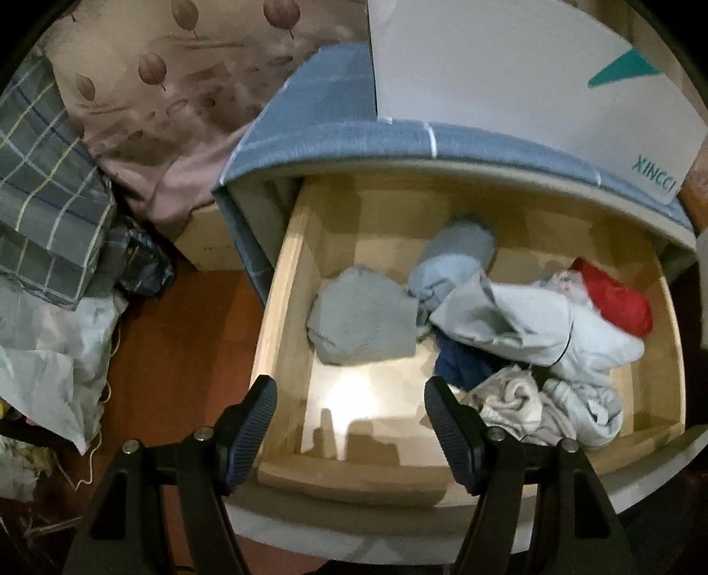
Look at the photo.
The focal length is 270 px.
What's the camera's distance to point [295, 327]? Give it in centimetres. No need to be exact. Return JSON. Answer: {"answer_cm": 19}
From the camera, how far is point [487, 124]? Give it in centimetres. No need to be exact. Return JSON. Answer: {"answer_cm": 13}
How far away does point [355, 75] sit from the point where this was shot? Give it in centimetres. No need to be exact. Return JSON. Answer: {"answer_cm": 19}
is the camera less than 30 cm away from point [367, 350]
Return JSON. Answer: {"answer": true}
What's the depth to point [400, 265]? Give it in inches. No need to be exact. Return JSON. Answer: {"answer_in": 10}
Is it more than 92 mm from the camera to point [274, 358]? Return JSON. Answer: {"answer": true}
